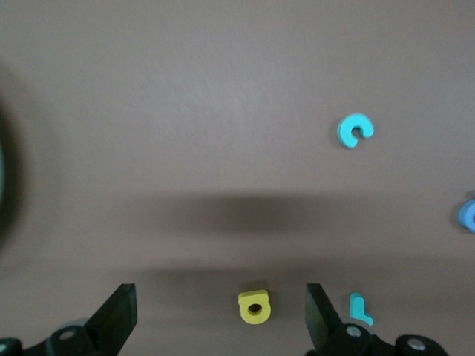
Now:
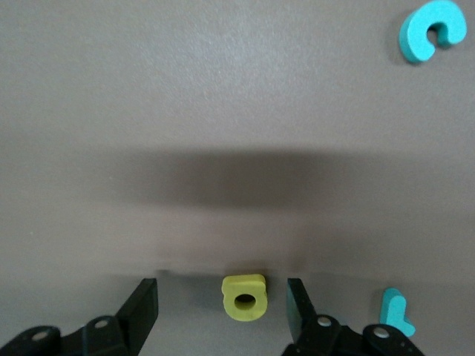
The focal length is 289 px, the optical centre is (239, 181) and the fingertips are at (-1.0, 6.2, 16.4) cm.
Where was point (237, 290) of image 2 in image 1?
[249, 301]
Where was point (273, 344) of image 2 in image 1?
[276, 342]
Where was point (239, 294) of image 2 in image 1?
[250, 304]
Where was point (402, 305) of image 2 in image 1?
[362, 304]
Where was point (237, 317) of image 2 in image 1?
[250, 321]
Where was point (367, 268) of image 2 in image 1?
[336, 279]
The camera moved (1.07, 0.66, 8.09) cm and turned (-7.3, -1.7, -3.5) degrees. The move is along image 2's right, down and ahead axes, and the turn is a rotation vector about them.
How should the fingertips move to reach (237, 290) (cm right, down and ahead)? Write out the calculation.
In image 1: (249, 301)
Lens distortion: small
Corrected for the turn = (249, 301) rotated by (7.3, 1.7, 3.5) degrees = (251, 261)
Parallax in y = 261 - 290 = -29 px
Pixels from centre = 261 - 181 = 80 px
Depth = (focal length × move down - pixels from centre × move ahead) / parallax = (289 × 0.66 - 80 × 8.09) / (-29) = (190.74 - 647.2) / (-29) = -456.46 / (-29) = 15.7 cm
Right of the camera = (x - centre x) × depth / focal length = (237 - 239) × 15.7 / 289 = -0.1 cm
Down from the camera = (y - centre y) × depth / focal length = (290 - 181) × 15.7 / 289 = 5.9 cm
From the fingertips = (right, down, depth) - fingertips = (-0.1, 5.9, 15.7) - (-1.0, 6.2, 16.4) = (0.9, -0.3, -0.7) cm
Is that point where the fingertips would close? yes
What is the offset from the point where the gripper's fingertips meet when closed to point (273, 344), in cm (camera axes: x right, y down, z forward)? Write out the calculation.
In image 1: (276, 342)
Lens distortion: small
Corrected for the turn = (276, 342) rotated by (7.3, 1.7, 3.5) degrees = (274, 299)
Parallax in y = 299 - 344 = -45 px
Pixels from centre = 299 - 181 = 118 px
Depth = (focal length × move down - pixels from centre × move ahead) / parallax = (289 × 0.66 - 118 × 8.09) / (-45) = (190.74 - 954.62) / (-45) = -763.88 / (-45) = 17.0 cm
Right of the camera = (x - centre x) × depth / focal length = (273 - 239) × 17.0 / 289 = 2.0 cm
Down from the camera = (y - centre y) × depth / focal length = (344 - 181) × 17.0 / 289 = 9.6 cm
From the fingertips = (right, down, depth) - fingertips = (2.0, 9.6, 17.0) - (-1.0, 6.2, 16.4) = (3.0, 3.4, 0.6) cm
Is that point where the fingertips would close? no
